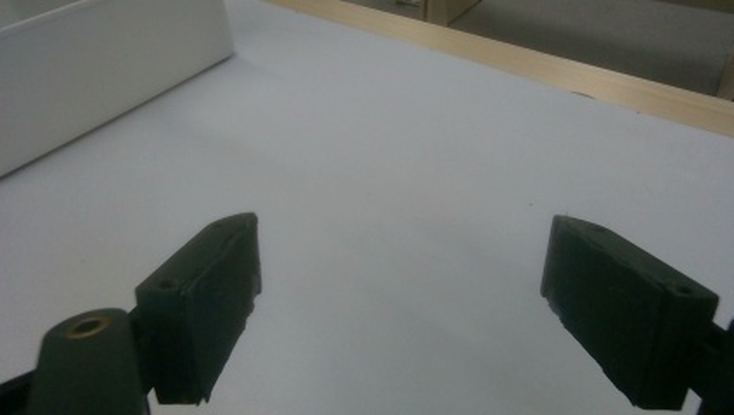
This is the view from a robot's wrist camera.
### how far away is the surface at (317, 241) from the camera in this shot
9.7in

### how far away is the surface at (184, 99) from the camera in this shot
14.2in

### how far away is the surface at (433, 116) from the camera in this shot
12.8in

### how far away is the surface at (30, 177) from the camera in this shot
11.7in

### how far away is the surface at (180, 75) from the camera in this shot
14.6in

